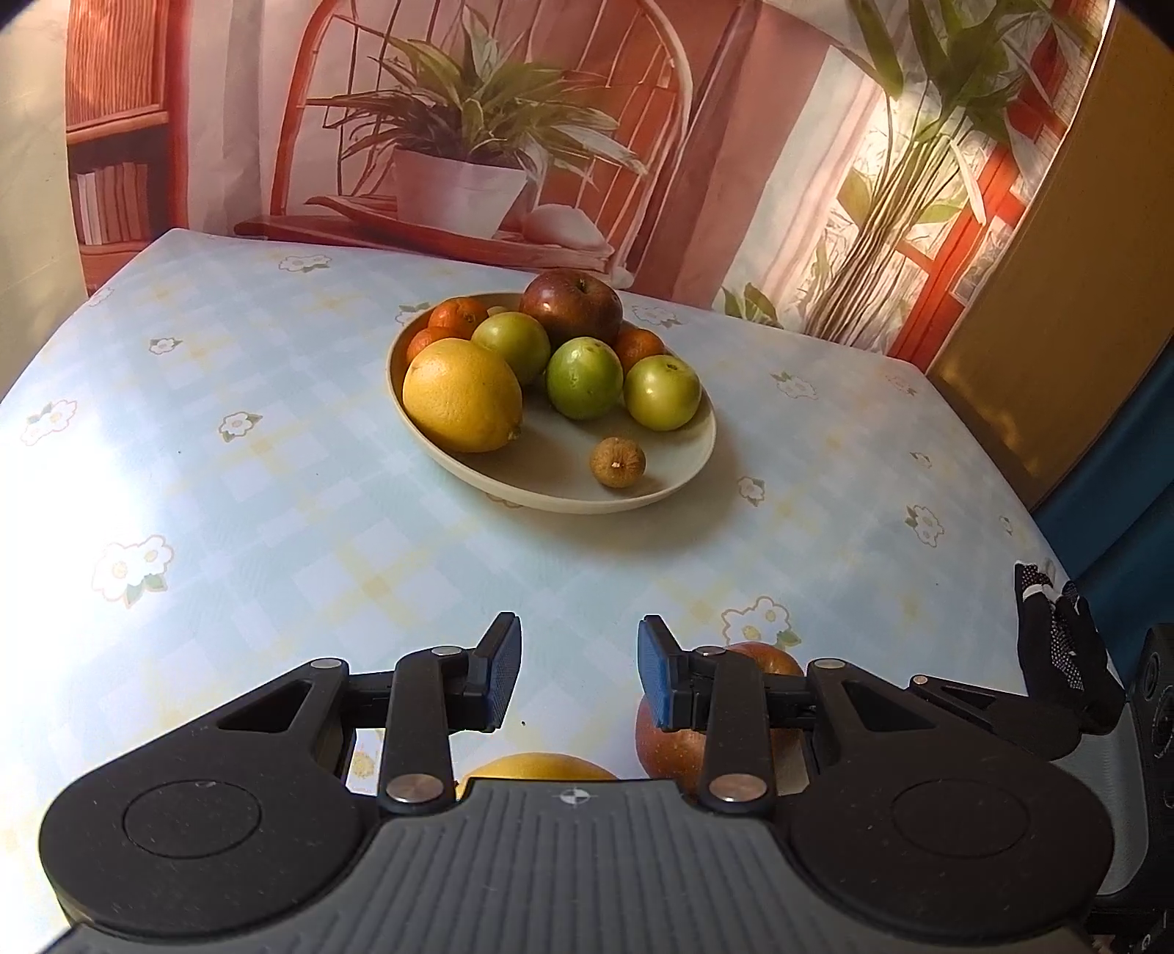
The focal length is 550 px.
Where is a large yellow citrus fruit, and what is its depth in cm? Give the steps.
Position in the image: (462, 395)
Edges: (402, 395), (521, 395)
Apparent size = 521 - 402 = 119 px
Actual size ~ 5.7 cm
Distance from the camera = focal length * actual size / apparent size = 550 * 5.7 / 119 = 26.3 cm
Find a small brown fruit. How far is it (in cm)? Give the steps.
Position in the image: (617, 459)
Edges: (598, 480), (636, 443)
Apparent size = sqrt((636 - 598)**2 + (480 - 443)**2) = 53 px
Actual size ~ 2.7 cm
Distance from the camera = focal length * actual size / apparent size = 550 * 2.7 / 53 = 28.0 cm
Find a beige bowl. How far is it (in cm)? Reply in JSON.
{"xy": [540, 472], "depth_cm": 28.2}
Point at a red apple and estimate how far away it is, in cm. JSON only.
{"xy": [572, 303], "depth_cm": 31.5}
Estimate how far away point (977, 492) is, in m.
0.42
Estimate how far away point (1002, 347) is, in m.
0.61
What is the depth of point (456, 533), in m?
0.25
